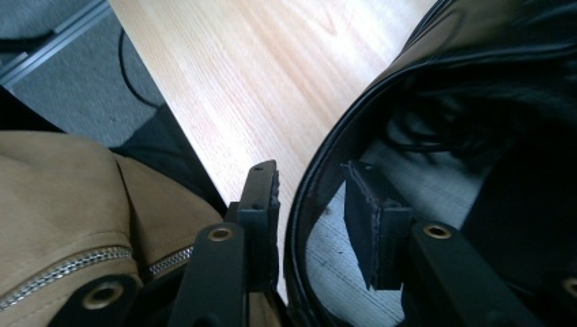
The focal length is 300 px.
Question: I want to know how far point (225, 160) is from the tan sleeve at (61, 205).
Answer: 9.7 centimeters.

Question: I want to know how far point (252, 151) is from point (134, 87).
Answer: 108.4 centimeters.

Question: I want to know how far point (51, 198) is from point (57, 63).
Answer: 139.0 centimeters.

Question: I want to know how far point (531, 138) is from point (75, 263).
Answer: 25.3 centimeters.

Question: How far into the scene is the tan sleeve at (61, 205), counting from the camera?
Answer: 15.9 centimeters.

Question: What's the depth of point (531, 138) in this frame?
Answer: 17.1 centimeters.

Question: Which one is deeper in the image, point (57, 63) or point (51, 198)?
Answer: Point (57, 63).

Question: Is point (252, 151) more in the foreground than point (75, 263)? Return a boolean.
Answer: False

